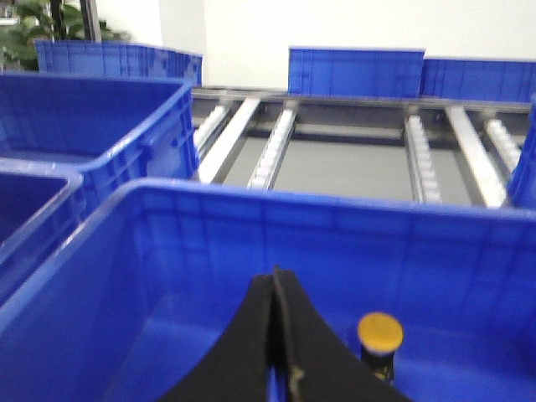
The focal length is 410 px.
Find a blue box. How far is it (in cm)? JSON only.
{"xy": [82, 58], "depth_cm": 149.7}
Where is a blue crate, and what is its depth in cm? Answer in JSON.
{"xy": [319, 71], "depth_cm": 138.4}
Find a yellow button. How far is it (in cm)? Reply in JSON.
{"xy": [380, 332], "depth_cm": 35.8}
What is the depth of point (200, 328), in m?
0.459
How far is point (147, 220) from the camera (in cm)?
43.6
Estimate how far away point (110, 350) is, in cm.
39.8
